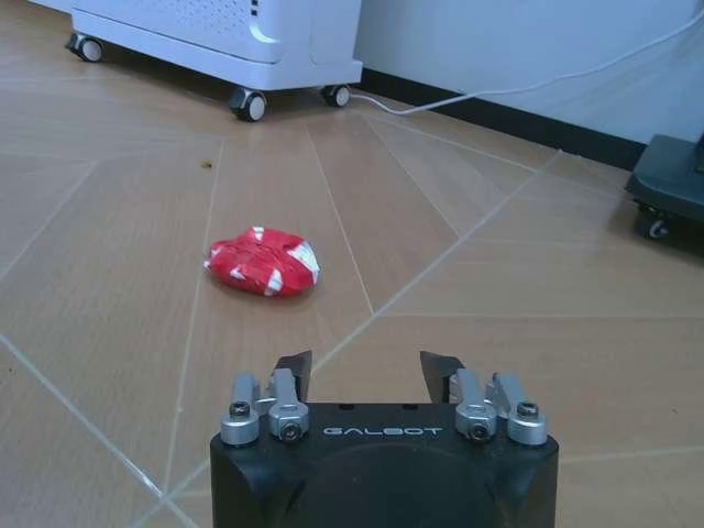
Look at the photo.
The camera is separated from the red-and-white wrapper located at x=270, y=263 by 33.8 centimetres.
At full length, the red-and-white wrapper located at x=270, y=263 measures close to 9.1 centimetres.
